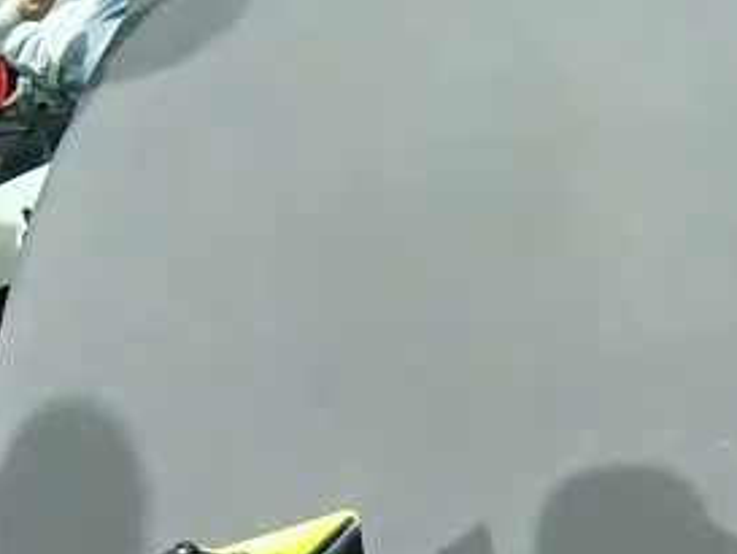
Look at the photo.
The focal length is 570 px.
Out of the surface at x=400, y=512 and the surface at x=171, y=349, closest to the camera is the surface at x=400, y=512.
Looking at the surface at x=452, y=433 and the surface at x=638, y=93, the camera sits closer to the surface at x=452, y=433.
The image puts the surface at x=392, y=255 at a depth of 28.7 cm.
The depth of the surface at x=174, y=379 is 28.3 cm.
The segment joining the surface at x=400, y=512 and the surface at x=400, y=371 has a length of 6.3 cm.
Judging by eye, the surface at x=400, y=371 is 25.4 cm from the camera.
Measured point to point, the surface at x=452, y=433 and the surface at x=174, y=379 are 14.7 cm apart.
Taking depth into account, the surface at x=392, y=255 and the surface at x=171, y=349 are 12.9 cm apart.
